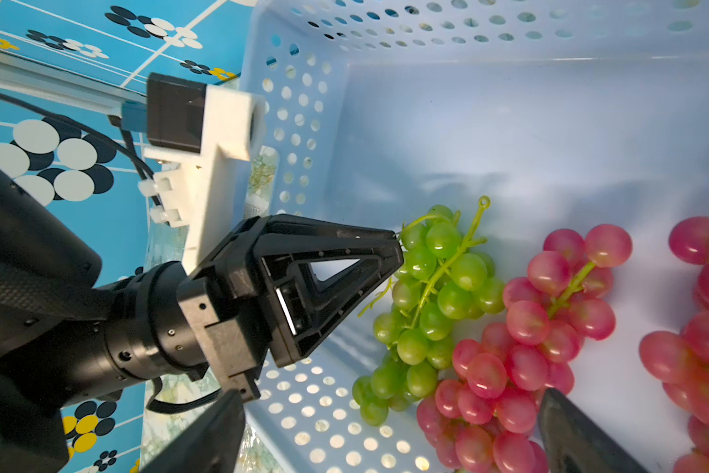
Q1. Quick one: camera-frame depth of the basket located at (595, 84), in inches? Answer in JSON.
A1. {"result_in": 6.4}

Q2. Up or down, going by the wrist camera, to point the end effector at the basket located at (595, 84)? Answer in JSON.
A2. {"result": "up"}

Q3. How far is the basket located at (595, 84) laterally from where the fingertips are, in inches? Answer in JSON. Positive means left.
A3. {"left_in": -4.2}

